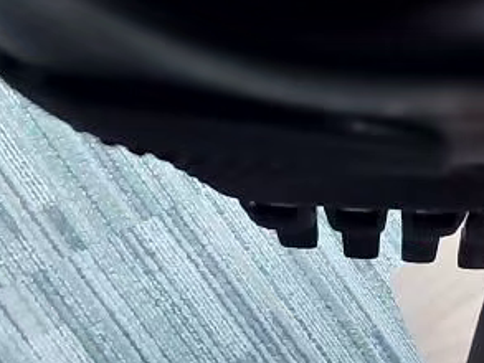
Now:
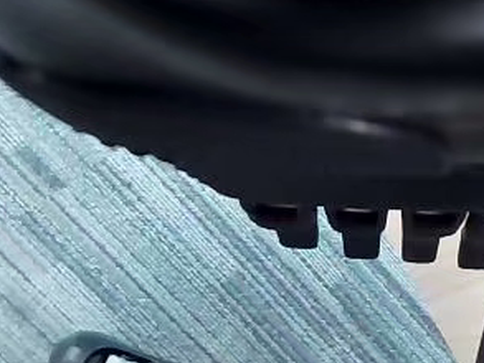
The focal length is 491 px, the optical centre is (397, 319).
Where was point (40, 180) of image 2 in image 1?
[61, 240]
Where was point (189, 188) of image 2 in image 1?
[212, 263]
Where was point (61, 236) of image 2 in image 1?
[72, 298]
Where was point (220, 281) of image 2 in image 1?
[229, 361]
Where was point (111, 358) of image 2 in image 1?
out of view
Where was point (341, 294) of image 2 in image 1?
out of view
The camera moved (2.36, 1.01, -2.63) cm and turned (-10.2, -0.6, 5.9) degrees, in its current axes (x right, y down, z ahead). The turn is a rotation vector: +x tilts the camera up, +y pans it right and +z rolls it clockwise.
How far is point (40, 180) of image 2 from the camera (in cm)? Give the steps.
Match in image 1: (61, 240)
Lens distortion: small
Corrected for the turn = (61, 240) rotated by (10.2, 0.6, -5.9) degrees = (44, 185)
Parallax in y = 185 - 180 = 5 px, too small to triangulate
Estimated depth ~ 45.7 cm
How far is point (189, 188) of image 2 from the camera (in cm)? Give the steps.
Match in image 1: (212, 263)
Lens distortion: small
Corrected for the turn = (212, 263) rotated by (10.2, 0.6, -5.9) degrees = (202, 192)
Parallax in x = 202 - 189 = 13 px
Pixels from centre = 202 - 397 = -195 px
Depth = (focal length * move right - pixels from centre * move ahead) / parallax = (491 * 2.36 - (-195) * (-2.63)) / 13 = (1158.76 - 512.85) / 13 = 645.91 / 13 = 49.7 cm
